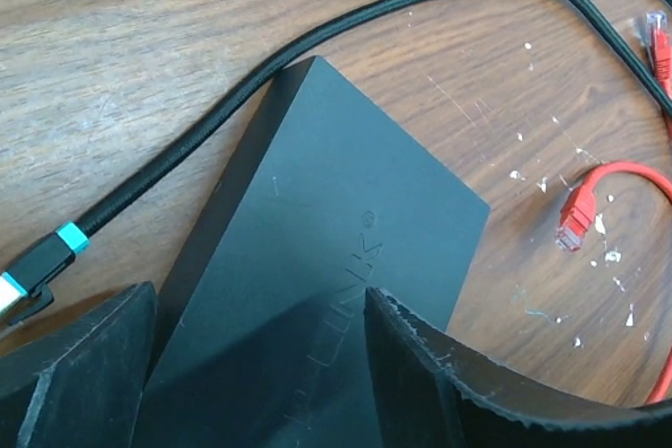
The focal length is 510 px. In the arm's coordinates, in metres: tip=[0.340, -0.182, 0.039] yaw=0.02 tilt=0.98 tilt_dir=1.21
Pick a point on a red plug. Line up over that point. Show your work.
Red plug: at (577, 212)
Spot straight below the gripper: (254, 296)
Offset right in the image ≈ 0.191 m
Offset up in the image ≈ 0.030 m
Image right, in the arm's axes = (cos(yaw), sin(yaw)) = (cos(0.02), sin(0.02)) = (1.000, 0.020)
Image up, in the arm's axes = (-sin(yaw), cos(yaw)) = (-0.020, 1.000)
Move = offset right · image right + offset up · image up = 0.191 · (1.000, 0.020) + 0.030 · (-0.020, 1.000) = (0.190, 0.034) m
Target = tip + move = (0.340, -0.182) + (0.190, 0.034) = (0.530, -0.148) m
Distance to move = √(0.190² + 0.034²) = 0.193 m
Lined up already (within 0.02 m)? 0.193 ≥ 0.02, so no
